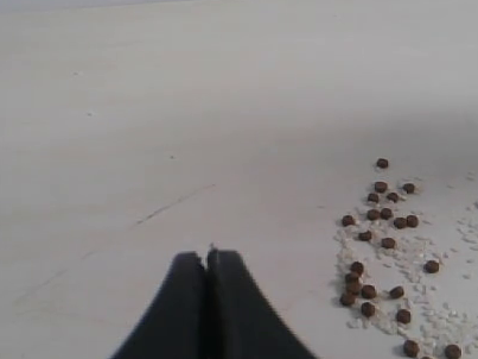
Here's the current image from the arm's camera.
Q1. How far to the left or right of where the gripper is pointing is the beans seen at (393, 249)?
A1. Right 0.114 m

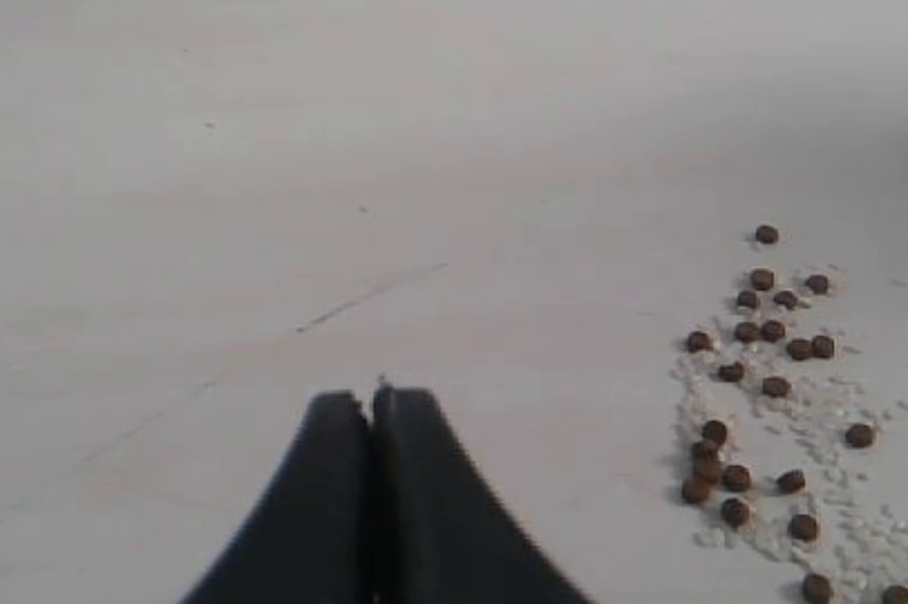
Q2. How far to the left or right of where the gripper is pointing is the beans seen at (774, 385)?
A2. Right 0.130 m

